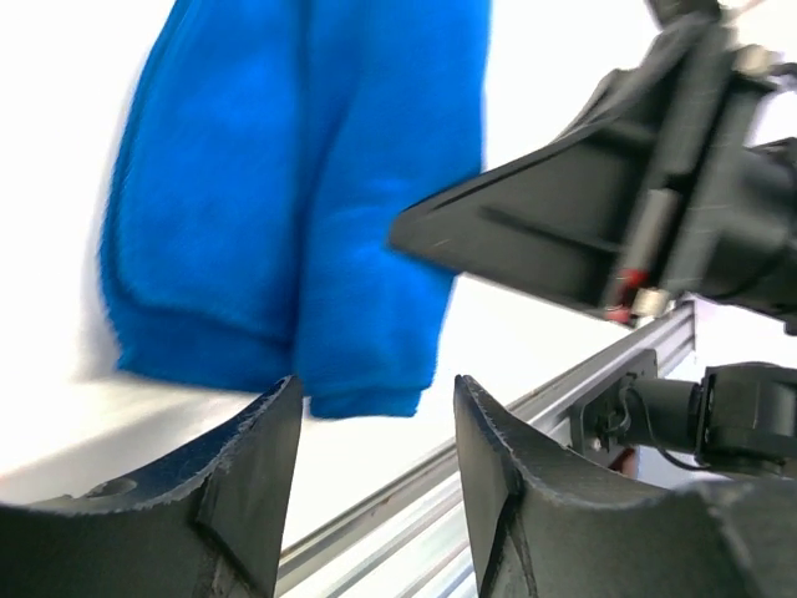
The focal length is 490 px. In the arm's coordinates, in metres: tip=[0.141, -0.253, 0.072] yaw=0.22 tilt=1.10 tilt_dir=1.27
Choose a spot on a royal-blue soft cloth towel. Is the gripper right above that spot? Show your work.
Royal-blue soft cloth towel: pixel (292, 121)
Going straight down, the gripper lands at: (316, 377)
Gap right in the picture ≈ -0.004 m
Gap up in the picture ≈ 0.093 m
Picture right, in the arm's axes = (cos(yaw), sin(yaw)) = (cos(0.22), sin(0.22)) = (0.976, 0.218)
Picture up, in the arm's axes = (-sin(yaw), cos(yaw)) = (-0.218, 0.976)
Move = gap right × picture right + gap up × picture up = -0.004 × (0.976, 0.218) + 0.093 × (-0.218, 0.976) = (-0.024, 0.090) m
New position = tip + move = (0.141, -0.253) + (-0.024, 0.090) = (0.117, -0.163) m
Length of the move = √((-0.024)² + 0.090²) = 0.093 m
Lined up (within 0.02 m)? 0.093 ≥ 0.02, so no
